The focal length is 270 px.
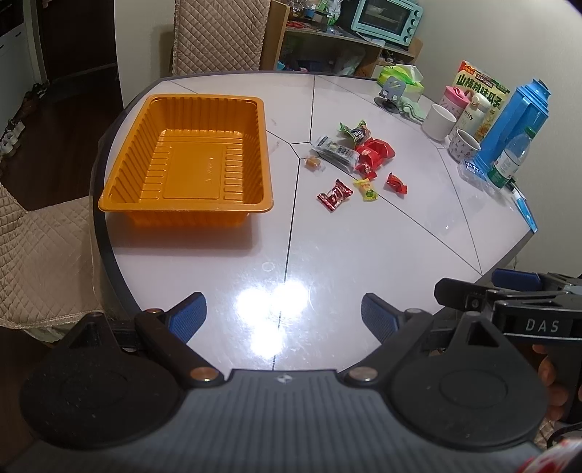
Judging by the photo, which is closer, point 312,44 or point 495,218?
point 495,218

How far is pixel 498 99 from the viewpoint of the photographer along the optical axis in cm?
61.4

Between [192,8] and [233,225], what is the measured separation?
111.6 cm

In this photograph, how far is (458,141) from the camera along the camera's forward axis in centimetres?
60.0

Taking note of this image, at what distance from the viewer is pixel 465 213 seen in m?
0.511

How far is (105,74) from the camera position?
6.247ft

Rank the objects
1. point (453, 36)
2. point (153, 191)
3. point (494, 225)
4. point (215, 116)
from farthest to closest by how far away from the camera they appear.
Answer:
point (453, 36)
point (494, 225)
point (215, 116)
point (153, 191)

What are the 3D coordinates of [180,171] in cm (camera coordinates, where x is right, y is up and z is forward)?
(-16.6, 9.5, 41.0)

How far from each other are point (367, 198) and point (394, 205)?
0.196 feet

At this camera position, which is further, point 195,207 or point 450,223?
point 450,223

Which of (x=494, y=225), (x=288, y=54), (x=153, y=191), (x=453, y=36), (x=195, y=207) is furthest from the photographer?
(x=288, y=54)

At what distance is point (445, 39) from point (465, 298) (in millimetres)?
1622

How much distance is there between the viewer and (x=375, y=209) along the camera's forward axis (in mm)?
451

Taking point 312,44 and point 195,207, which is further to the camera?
point 312,44

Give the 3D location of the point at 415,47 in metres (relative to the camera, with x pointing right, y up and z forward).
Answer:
(0.803, 1.111, 1.231)

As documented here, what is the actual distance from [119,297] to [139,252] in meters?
0.067

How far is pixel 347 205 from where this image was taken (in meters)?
0.442

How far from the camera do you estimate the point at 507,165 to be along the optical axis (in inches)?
19.97

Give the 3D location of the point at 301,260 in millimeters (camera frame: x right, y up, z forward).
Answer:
(23, -42, 365)

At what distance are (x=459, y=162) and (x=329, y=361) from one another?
26.14 inches

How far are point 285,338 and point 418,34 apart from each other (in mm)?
1767

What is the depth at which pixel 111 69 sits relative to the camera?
1.950 metres

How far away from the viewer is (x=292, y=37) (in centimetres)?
132.0
